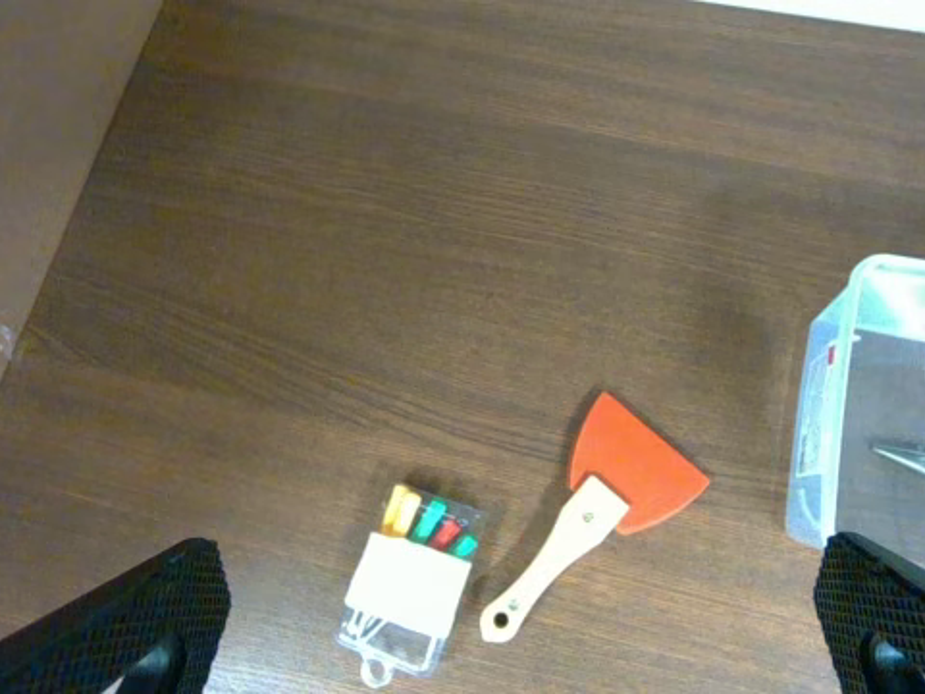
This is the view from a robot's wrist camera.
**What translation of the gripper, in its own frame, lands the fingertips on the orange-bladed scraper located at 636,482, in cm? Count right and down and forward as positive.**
7.7, 20.4, 27.9

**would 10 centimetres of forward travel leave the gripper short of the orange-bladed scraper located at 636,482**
yes

